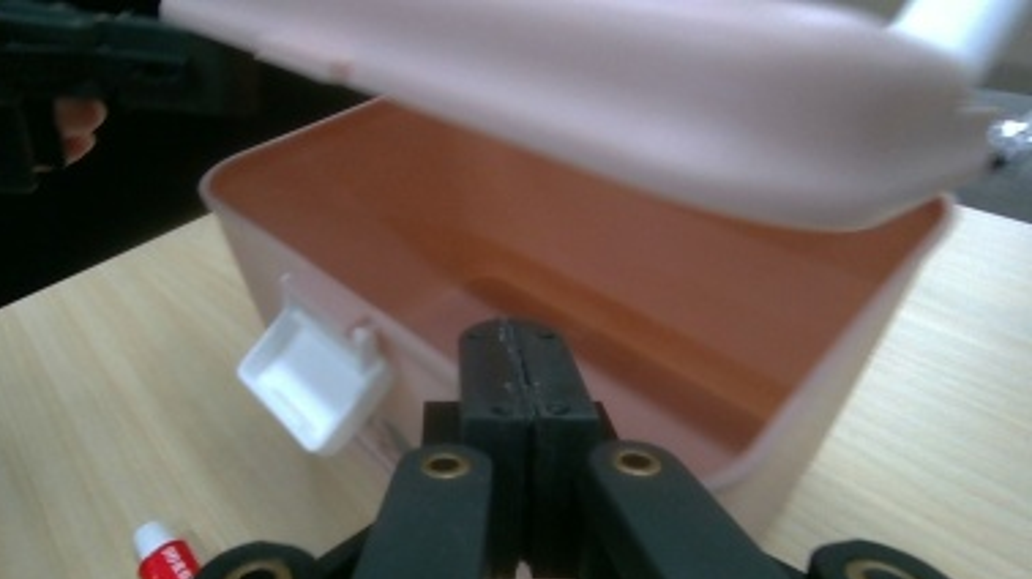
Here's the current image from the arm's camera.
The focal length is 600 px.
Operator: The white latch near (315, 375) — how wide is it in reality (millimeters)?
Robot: A gripper closing on the white latch near (315, 375) needs an opening of about 29 mm.
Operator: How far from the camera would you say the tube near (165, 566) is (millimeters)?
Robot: Looking through the camera, the tube near (165, 566) is about 223 mm away.
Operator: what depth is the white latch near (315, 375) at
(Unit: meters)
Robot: The depth of the white latch near (315, 375) is 0.166 m.
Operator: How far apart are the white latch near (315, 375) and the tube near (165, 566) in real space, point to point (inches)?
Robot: The distance separating the white latch near (315, 375) and the tube near (165, 566) is roughly 4.7 in.
